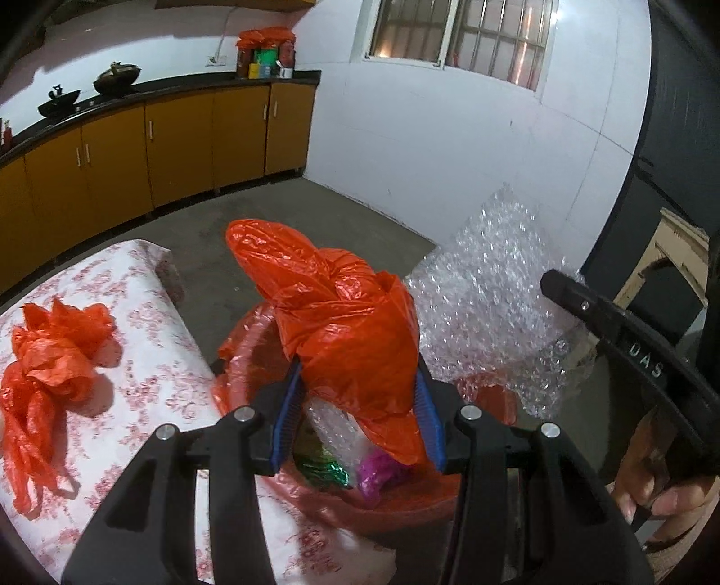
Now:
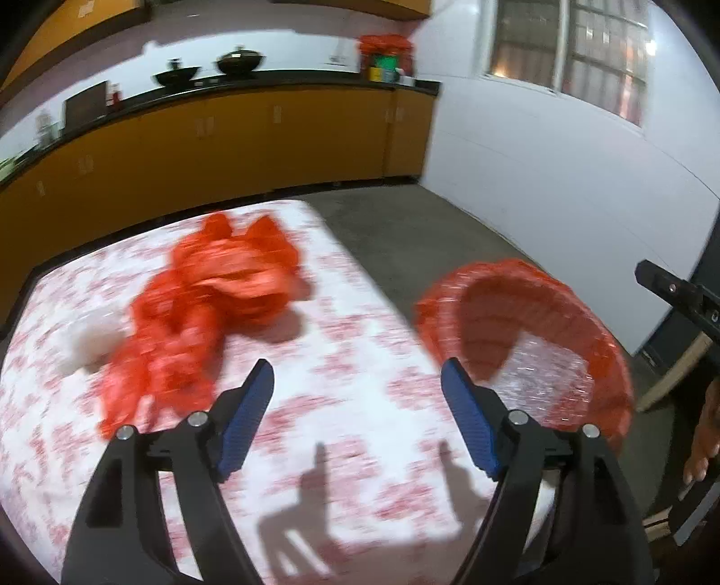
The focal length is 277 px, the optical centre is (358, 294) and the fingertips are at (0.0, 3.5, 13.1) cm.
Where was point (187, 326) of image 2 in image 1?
[29, 415]
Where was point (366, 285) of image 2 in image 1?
[167, 339]
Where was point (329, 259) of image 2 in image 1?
[140, 313]
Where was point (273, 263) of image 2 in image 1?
[67, 347]
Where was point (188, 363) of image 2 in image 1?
[34, 450]
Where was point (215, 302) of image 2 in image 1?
[43, 388]
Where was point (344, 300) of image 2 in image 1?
[144, 361]
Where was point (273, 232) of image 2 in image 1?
[67, 312]
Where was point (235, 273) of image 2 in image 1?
[43, 363]
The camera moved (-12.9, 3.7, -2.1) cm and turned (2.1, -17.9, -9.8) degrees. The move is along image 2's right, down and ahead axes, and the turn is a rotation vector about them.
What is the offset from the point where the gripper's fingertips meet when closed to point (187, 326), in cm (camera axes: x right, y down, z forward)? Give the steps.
In image 1: (29, 415)
Lens distortion: too large to triangulate
Depth by eye: about 18.0 cm
Right of the camera: about -13.0 cm
Down from the camera: about 2.4 cm
From the fingertips = (right, down, depth) - fingertips = (-13.0, 2.4, 18.0) - (0.0, 3.5, 13.1) = (-13.0, -1.1, 4.9) cm
Would closing now pinch that exact spot? no
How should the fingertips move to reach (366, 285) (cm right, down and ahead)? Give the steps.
In image 1: (167, 339)
Lens distortion: too large to triangulate
Depth by eye: about 29.8 cm
Right of the camera = (x - centre x) * depth / focal length = (366 - 358) * 29.8 / 277 = 0.9 cm
Down from the camera = (y - centre y) * depth / focal length = (285 - 294) * 29.8 / 277 = -1.0 cm
From the fingertips = (right, down, depth) - fingertips = (0.9, -1.0, 29.8) - (0.0, 3.5, 13.1) = (0.9, -4.5, 16.7) cm
Would closing now pinch that exact spot? no
